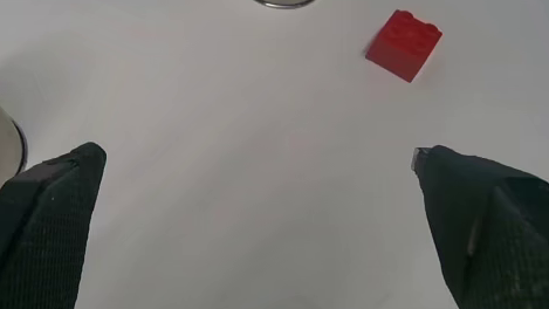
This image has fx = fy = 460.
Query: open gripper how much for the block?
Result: I'd put it at 32 mm.
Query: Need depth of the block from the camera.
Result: That's 265 mm.
